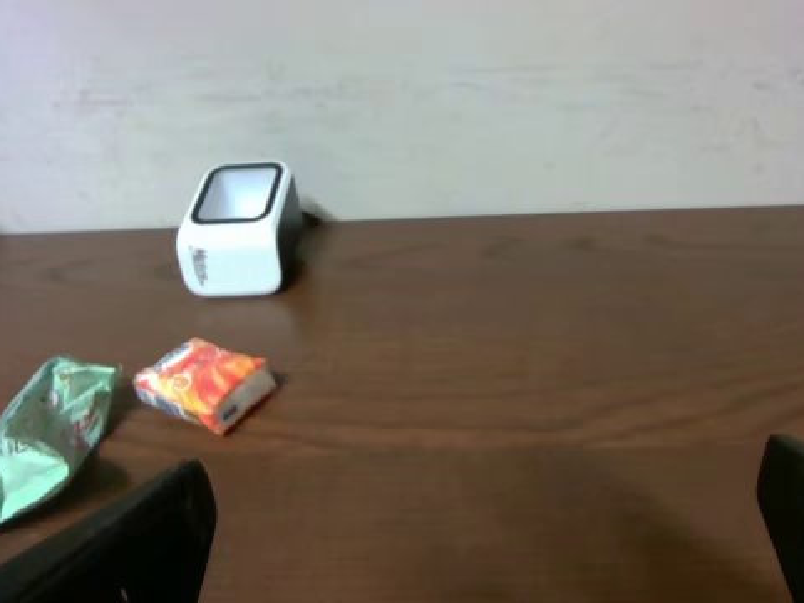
Give me the fingertip distance to the green packet at column 46, row 434. -> 309 millimeters
